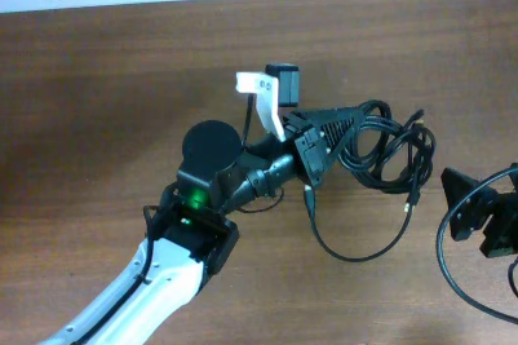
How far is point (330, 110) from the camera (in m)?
0.659
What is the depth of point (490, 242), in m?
0.591
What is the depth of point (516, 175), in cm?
68.0
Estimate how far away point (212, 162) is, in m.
0.543
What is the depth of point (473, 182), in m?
0.597
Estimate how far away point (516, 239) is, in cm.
59.0
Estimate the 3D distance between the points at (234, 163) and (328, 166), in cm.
14.5
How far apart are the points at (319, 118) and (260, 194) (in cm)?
10.4
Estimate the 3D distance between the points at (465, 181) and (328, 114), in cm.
16.1
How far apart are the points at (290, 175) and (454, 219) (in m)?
0.179
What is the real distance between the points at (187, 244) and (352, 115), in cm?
23.5
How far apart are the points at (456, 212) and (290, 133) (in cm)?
19.3
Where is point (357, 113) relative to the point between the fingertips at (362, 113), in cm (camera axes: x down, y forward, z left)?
0.1, -0.9, 0.7
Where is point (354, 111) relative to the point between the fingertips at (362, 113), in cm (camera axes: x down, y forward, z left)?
0.0, -1.1, 1.0
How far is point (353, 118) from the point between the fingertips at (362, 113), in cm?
1.6
